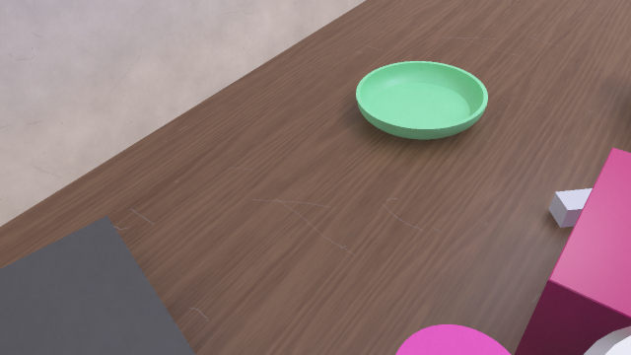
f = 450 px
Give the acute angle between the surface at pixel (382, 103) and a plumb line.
90 degrees
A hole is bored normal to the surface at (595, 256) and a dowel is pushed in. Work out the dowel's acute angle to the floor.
90 degrees
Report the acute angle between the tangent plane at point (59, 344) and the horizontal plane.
0 degrees
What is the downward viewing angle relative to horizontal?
41 degrees
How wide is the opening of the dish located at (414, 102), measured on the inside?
10.7 centimetres
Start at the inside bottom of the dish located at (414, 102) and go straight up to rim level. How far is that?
1.7 centimetres
